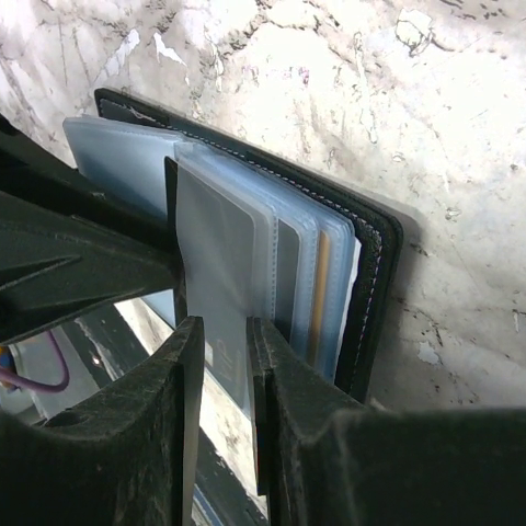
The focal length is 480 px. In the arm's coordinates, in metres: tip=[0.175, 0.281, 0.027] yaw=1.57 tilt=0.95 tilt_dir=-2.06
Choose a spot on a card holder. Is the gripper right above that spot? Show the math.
Card holder: at (377, 227)
Going straight down, the gripper lands at: (278, 301)
Error right in the image: about 0.040 m
Error up in the image: about 0.042 m
Image right, in the arm's axes = (cos(yaw), sin(yaw)) = (cos(1.57), sin(1.57)) = (0.001, 1.000)
Image up, in the arm's axes = (-sin(yaw), cos(yaw)) = (-1.000, 0.001)
Move = error right * image right + error up * image up = 0.040 * (0.001, 1.000) + 0.042 * (-1.000, 0.001) = (-0.042, 0.040) m
Target = tip + move = (0.175, 0.281) + (-0.042, 0.040) = (0.133, 0.321) m
Length of the move = sqrt((-0.042)^2 + 0.040^2) = 0.058 m
Lined up (within 0.02 m)? 0.058 >= 0.02, so no
